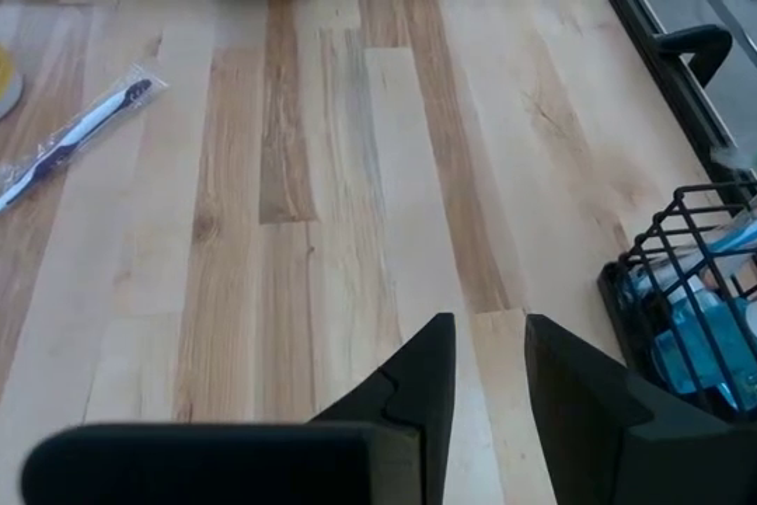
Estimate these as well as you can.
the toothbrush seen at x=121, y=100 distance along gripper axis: 27.0 cm.
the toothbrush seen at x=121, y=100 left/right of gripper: Left.
